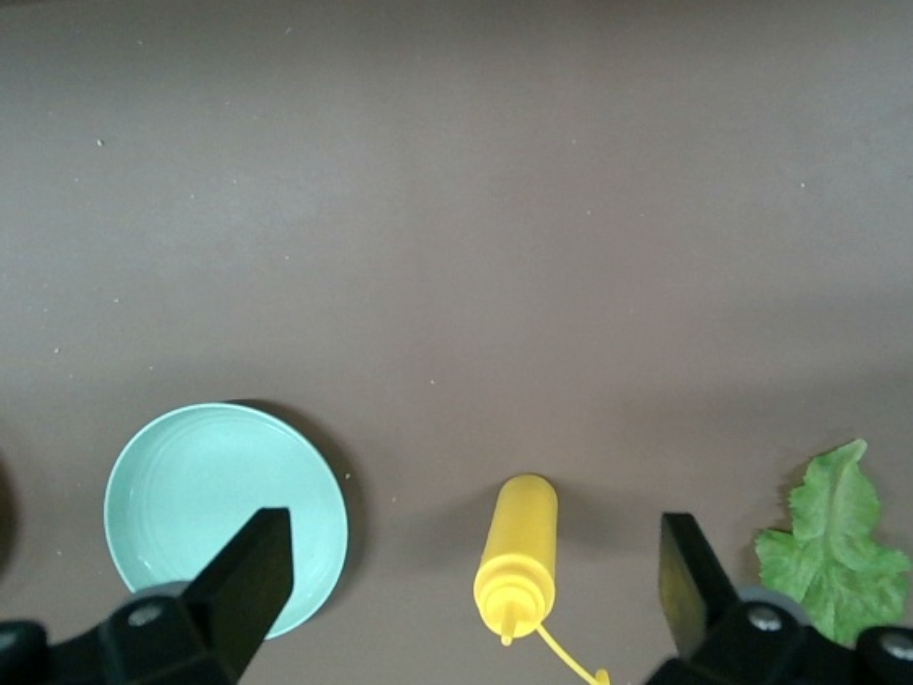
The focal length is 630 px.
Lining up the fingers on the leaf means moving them 10.4 inches to the right and 7.6 inches down.
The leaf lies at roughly 18.9 inches from the camera.
